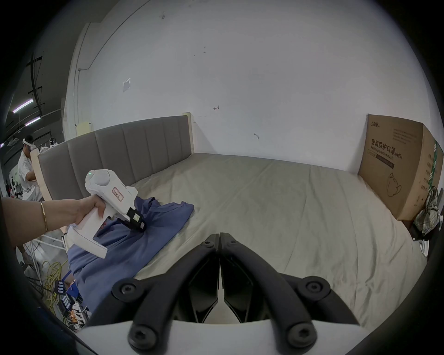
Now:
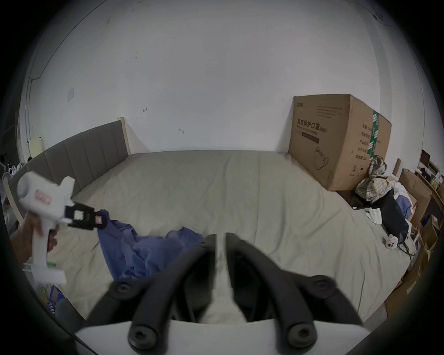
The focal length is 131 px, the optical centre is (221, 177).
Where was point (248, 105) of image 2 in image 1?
[327, 118]
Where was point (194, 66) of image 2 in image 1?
[273, 68]
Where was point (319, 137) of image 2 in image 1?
[394, 163]
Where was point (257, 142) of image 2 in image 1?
[332, 159]
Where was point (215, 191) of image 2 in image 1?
[313, 211]
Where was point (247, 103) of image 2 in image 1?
[326, 115]
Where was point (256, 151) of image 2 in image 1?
[331, 169]
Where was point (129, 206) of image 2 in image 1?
[210, 217]
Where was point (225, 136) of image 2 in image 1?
[303, 148]
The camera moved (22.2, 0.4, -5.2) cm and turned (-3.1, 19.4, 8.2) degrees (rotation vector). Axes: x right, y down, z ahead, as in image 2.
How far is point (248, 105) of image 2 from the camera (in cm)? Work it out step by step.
Same point in image 1: (327, 118)
Lens distortion: too large to triangulate
Depth by eye ~ 90.3 cm
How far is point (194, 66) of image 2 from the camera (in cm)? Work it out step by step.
Same point in image 1: (273, 68)
Lens distortion: too large to triangulate
Depth by eye ~ 75.4 cm
